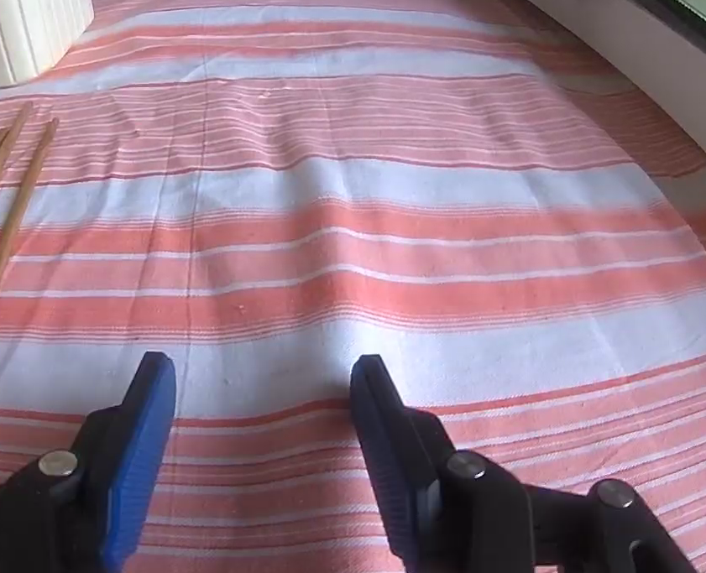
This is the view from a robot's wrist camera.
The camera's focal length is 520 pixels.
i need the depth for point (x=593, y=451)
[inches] 5.2 in.
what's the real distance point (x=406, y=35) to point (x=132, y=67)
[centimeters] 17.4 cm.
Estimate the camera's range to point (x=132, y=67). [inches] 10.1 in.
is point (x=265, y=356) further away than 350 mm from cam No.
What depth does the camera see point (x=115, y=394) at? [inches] 5.2 in.
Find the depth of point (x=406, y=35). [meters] 0.304 m.
